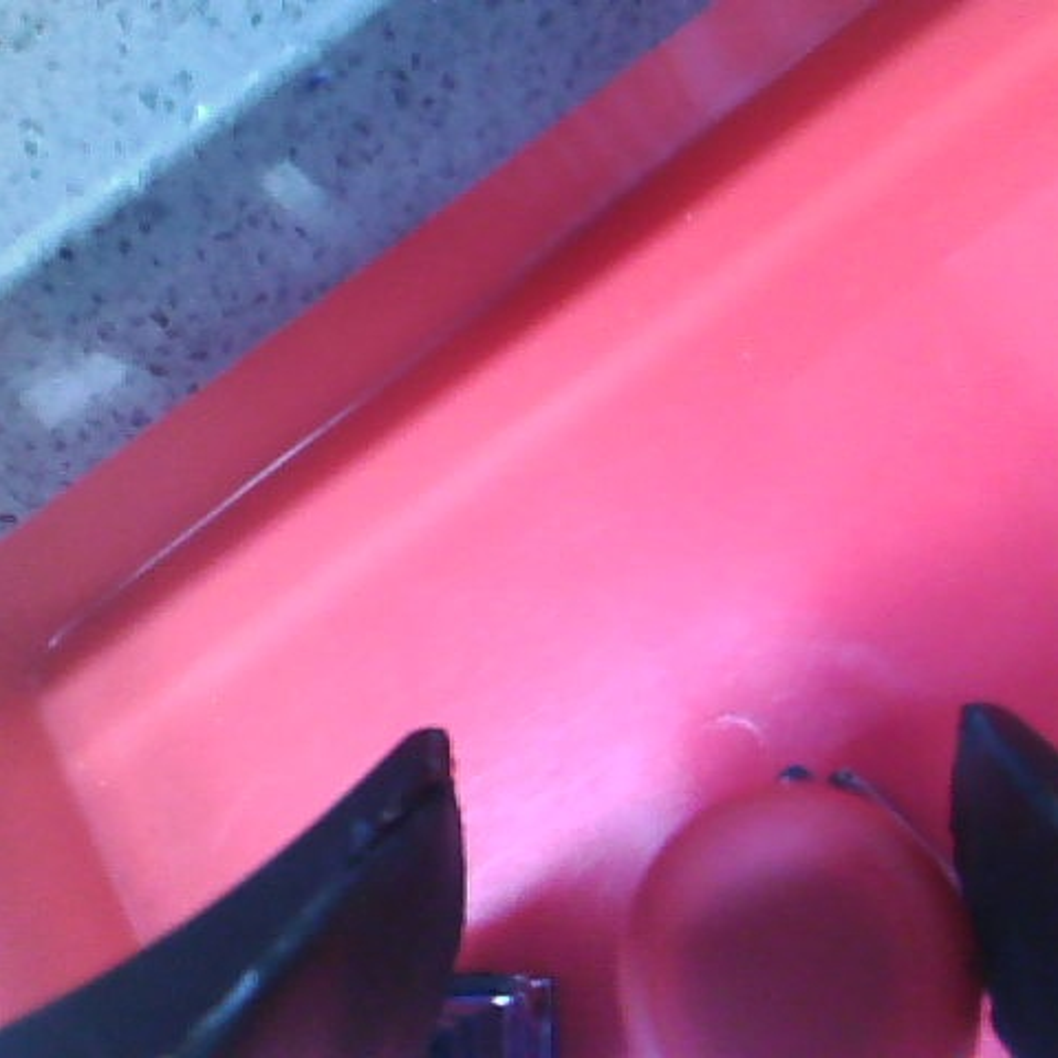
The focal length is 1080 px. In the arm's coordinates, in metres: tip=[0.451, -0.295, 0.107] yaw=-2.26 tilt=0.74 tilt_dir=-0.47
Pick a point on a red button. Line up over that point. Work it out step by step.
Red button: pixel (803, 929)
Where the gripper would land: (722, 801)
Gap right in the picture ≈ 0.009 m
Gap up in the picture ≈ -0.014 m
Picture right, in the arm's axes = (cos(yaw), sin(yaw)) = (cos(-2.26), sin(-2.26)) = (-0.636, -0.772)
Picture up, in the arm's axes = (-sin(yaw), cos(yaw)) = (0.772, -0.636)
Move = gap right · picture right + gap up · picture up = 0.009 · (-0.636, -0.772) + (-0.014) · (0.772, -0.636) = (-0.017, 0.002) m
Goal = tip + move = (0.451, -0.295) + (-0.017, 0.002) = (0.434, -0.293) m
Distance to move = √((-0.017)² + 0.002²) = 0.017 m
Lined up before moving (within 0.02 m)? 0.017 < 0.02, so yes
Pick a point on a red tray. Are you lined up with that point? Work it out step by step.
Red tray: pixel (920, 439)
Where the gripper would land: (722, 801)
Gap right in the picture ≈ 0.024 m
Gap up in the picture ≈ 0.069 m
Picture right, in the arm's axes = (cos(yaw), sin(yaw)) = (cos(-2.26), sin(-2.26)) = (-0.636, -0.772)
Picture up, in the arm's axes = (-sin(yaw), cos(yaw)) = (0.772, -0.636)
Move = gap right · picture right + gap up · picture up = 0.024 · (-0.636, -0.772) + 0.069 · (0.772, -0.636) = (0.038, -0.062) m
Goal = tip + move = (0.451, -0.295) + (0.038, -0.062) = (0.489, -0.357) m
Distance to move = √(0.038² + (-0.062)²) = 0.073 m
Lined up (within 0.02 m)? 0.073 ≥ 0.02, so no
